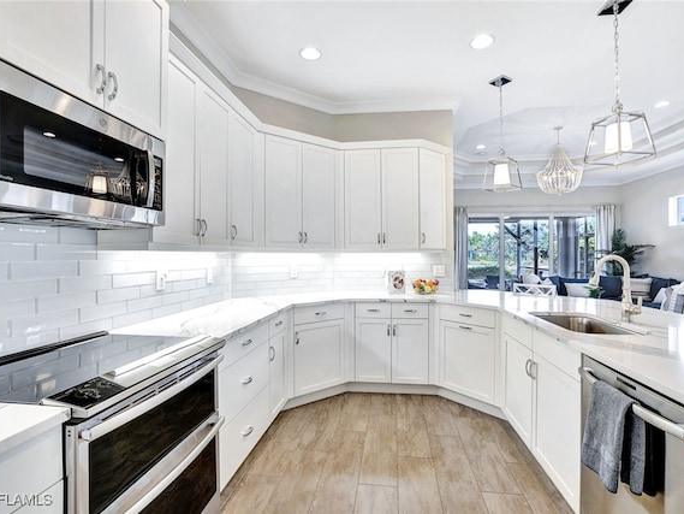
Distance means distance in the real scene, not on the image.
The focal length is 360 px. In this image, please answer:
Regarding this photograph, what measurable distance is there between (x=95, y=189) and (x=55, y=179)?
0.49ft

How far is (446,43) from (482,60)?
0.43 metres

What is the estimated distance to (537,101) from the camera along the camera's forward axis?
12.2 ft

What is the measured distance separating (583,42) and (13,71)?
3.39 meters

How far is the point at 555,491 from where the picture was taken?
76.3 inches

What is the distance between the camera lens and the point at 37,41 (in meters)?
1.12

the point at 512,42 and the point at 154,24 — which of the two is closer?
the point at 154,24

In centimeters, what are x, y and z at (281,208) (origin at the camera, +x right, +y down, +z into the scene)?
(-52, -42, 315)

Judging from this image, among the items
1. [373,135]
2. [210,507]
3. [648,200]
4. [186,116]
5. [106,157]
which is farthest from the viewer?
[648,200]

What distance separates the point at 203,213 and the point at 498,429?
2564 millimetres

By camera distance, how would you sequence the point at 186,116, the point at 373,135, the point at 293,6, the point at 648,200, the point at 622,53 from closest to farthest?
the point at 186,116, the point at 293,6, the point at 622,53, the point at 373,135, the point at 648,200

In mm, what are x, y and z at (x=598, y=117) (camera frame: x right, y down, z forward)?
(3395, -1846, 4680)

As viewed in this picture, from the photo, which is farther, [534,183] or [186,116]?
[534,183]

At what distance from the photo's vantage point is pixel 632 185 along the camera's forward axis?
7.16m

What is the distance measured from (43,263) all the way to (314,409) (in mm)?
2210

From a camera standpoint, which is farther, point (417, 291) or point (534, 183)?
point (534, 183)

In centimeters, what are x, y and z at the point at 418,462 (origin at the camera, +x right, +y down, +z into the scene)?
(48, 128, 224)

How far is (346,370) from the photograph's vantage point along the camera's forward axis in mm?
3299

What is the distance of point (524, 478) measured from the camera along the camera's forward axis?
2.06m

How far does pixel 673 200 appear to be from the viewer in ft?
20.2

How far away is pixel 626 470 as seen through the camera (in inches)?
47.4

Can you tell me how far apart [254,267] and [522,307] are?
7.40 ft

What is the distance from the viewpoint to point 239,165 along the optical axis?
2637 millimetres
